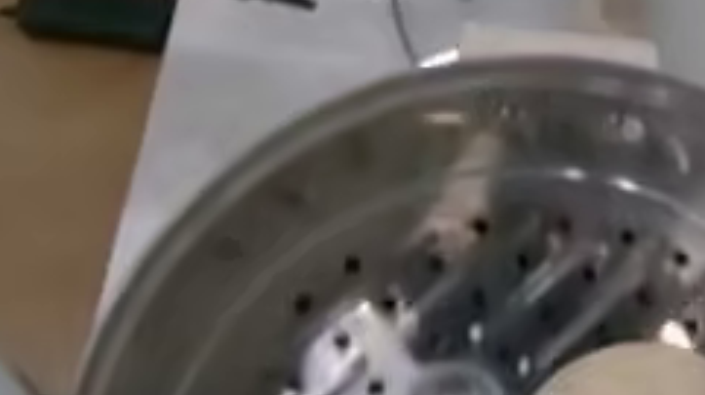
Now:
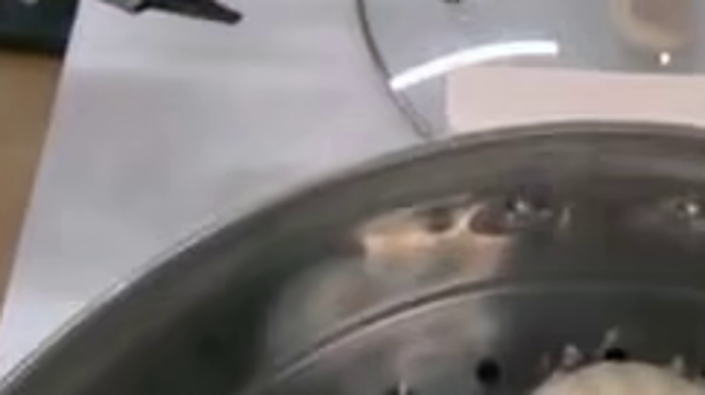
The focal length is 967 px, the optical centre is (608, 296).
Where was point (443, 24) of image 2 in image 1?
[457, 18]
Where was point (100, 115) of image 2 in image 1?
[197, 74]
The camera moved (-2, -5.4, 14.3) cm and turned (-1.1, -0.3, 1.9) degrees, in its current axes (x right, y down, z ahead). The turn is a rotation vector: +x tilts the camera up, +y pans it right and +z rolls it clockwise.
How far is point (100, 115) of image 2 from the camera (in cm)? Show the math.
Same point in image 1: (197, 74)
Lens distortion: small
Without the rotation = (197, 74) rotated by (1.1, 0.3, -1.9) degrees = (194, 69)
Disparity in x = 194 − 100 = 94 px
Pixels from centre = 194 − 608 = -414 px
Depth = (focal length × move right − pixels from centre × move ahead) / disparity = (967 × (-2) − (-414) × 14.3) / 94 = (-1934 − (-5920.2)) / 94 = 3986.2 / 94 = 42.4 cm
